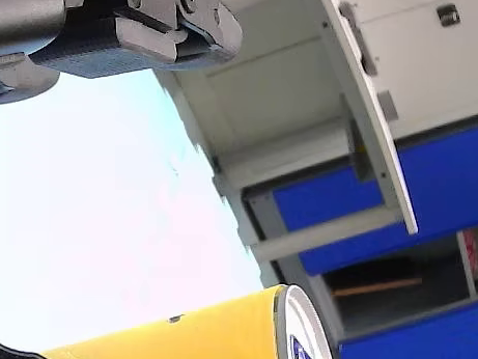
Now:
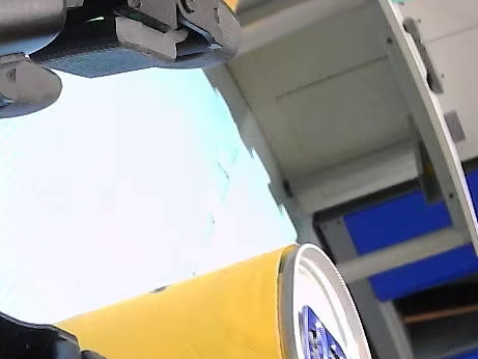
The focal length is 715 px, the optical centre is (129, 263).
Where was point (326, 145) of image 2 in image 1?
[256, 122]
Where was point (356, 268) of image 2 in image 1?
[285, 244]
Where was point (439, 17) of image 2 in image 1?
out of view
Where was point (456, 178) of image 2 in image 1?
[389, 158]
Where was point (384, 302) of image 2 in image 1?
[313, 276]
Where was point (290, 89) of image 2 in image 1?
[221, 67]
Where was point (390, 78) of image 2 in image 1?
[323, 57]
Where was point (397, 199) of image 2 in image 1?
[327, 176]
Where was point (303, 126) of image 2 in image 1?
[233, 103]
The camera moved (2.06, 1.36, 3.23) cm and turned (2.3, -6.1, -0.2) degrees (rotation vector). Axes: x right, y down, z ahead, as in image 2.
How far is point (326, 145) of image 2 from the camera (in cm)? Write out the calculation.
Match in image 1: (256, 122)
Lens distortion: too large to triangulate
Depth by eye: about 259.7 cm
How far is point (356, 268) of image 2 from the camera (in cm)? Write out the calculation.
Match in image 1: (285, 244)
Lens distortion: too large to triangulate
Depth by eye: about 194.8 cm
